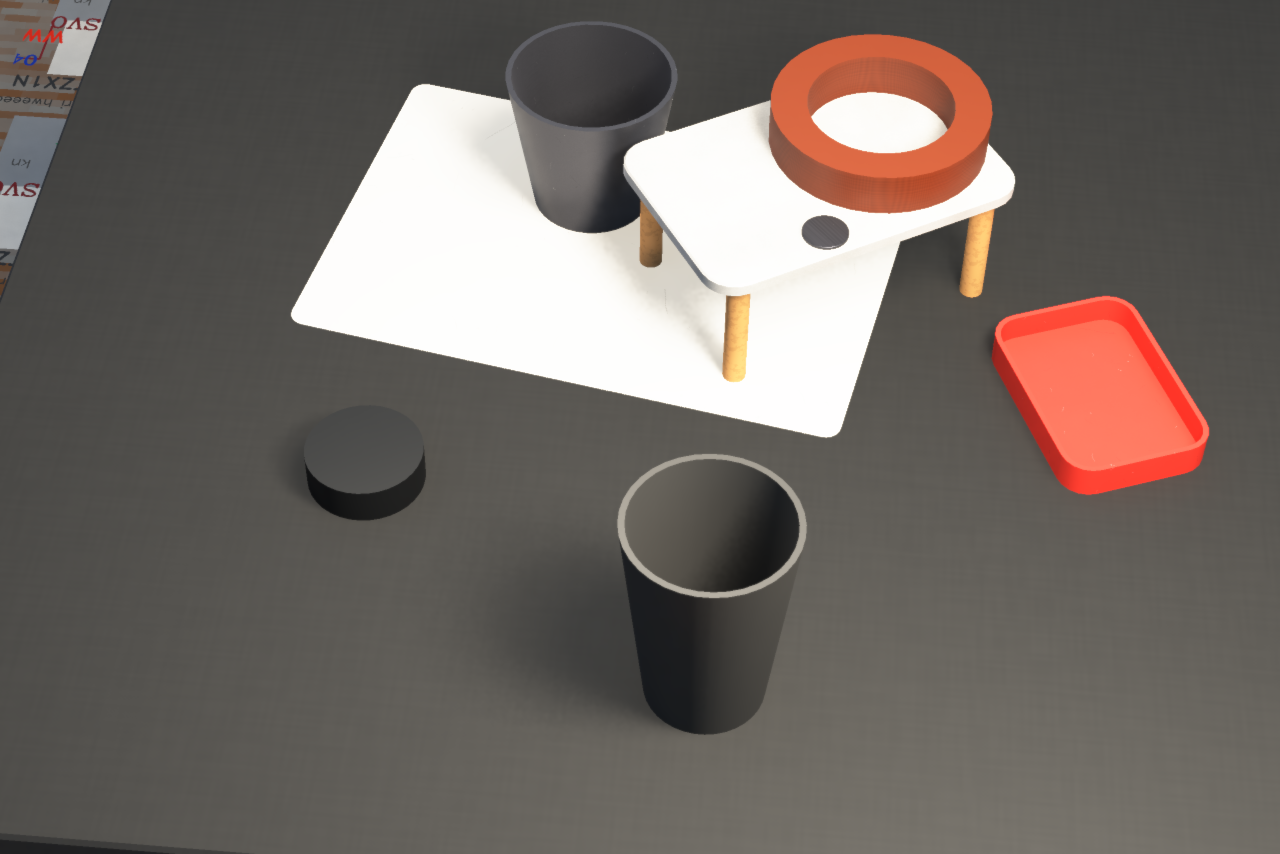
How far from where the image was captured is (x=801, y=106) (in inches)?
50.84

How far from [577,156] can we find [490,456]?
0.561 feet

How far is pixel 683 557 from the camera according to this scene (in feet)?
3.754

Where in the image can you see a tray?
(1099, 395)

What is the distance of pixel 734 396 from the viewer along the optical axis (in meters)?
1.289

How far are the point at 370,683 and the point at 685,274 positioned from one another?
12.22 inches

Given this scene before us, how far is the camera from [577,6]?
1505 mm

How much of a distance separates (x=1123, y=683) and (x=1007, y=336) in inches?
8.73

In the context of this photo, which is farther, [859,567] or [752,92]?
[752,92]

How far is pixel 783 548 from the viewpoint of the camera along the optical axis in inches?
43.74

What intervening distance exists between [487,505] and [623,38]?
0.284m

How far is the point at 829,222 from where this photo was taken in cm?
126.5

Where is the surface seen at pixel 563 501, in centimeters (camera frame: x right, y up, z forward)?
(-3.8, -3.7, 124.0)

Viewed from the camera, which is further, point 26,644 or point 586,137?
point 586,137

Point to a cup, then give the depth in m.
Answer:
(709, 550), 1.144 m

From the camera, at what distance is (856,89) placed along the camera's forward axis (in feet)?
4.376

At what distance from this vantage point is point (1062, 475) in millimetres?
1248

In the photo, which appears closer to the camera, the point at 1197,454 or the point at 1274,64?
the point at 1197,454

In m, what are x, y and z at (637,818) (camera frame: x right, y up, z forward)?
(-0.001, -0.173, 1.115)
